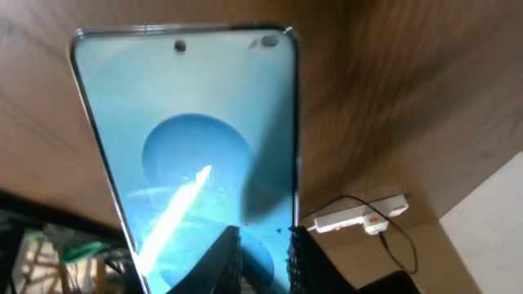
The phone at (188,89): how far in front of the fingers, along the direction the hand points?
Approx. 1.3 centimeters.
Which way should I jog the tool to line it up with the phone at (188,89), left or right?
For the phone at (188,89), it's left.
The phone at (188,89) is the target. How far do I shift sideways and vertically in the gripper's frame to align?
It's 2.3 centimeters to the left and 5.2 centimeters up in the gripper's frame.
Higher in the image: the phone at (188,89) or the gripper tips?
The phone at (188,89) is higher in the image.
